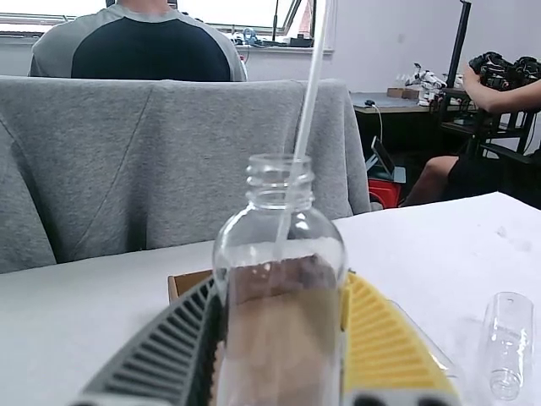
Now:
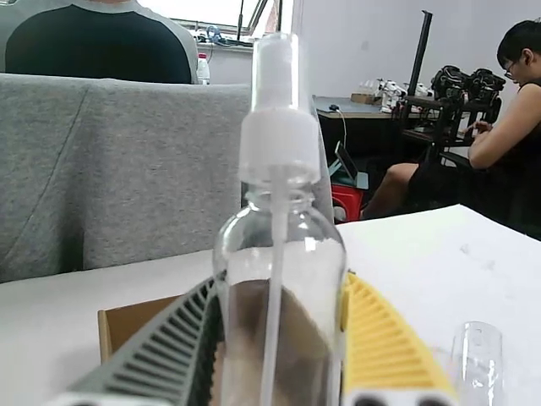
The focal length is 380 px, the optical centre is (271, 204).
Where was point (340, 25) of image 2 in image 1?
[375, 20]
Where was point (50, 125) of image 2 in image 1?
[121, 121]
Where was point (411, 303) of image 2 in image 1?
[445, 277]
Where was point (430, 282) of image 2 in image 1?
[465, 260]
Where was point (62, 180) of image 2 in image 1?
[130, 169]
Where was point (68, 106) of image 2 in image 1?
[136, 104]
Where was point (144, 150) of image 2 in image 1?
[198, 142]
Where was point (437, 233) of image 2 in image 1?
[473, 217]
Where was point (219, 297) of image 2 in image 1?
on the gripper
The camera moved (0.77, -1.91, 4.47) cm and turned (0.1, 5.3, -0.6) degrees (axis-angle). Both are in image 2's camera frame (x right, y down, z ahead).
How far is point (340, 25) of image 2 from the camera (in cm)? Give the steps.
Match in image 1: (375, 20)
Lens distortion: small
Corrected for the turn = (375, 20) rotated by (-0.1, -5.3, 0.6) degrees = (340, 26)
Shift in y = 26 − 25 = 1 px, too small to triangulate
Estimated depth ≈ 239.3 cm
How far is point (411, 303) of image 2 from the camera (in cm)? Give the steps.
Match in image 1: (445, 277)
Lens distortion: small
Corrected for the turn = (445, 277) rotated by (-0.1, -5.3, 0.6) degrees = (403, 277)
Shift in y = 277 − 303 = -26 px
Pixels from centre = 277 − 204 = 73 px
Depth = (focal length × move down − pixels from centre × move ahead) / shift = (380 × (-1.91) − 73 × 4.47) / (-26) = (-725.8 − 326.31) / (-26) = -1052.11 / (-26) = 40.5 cm
